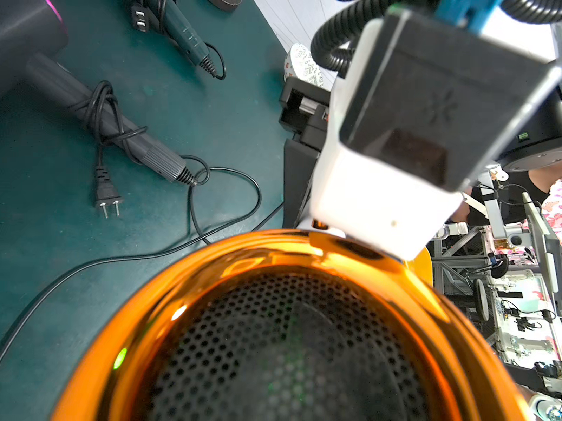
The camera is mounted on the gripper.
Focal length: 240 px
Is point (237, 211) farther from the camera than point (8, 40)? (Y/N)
Y
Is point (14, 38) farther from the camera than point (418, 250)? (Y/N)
Y
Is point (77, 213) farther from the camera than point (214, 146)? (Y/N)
N
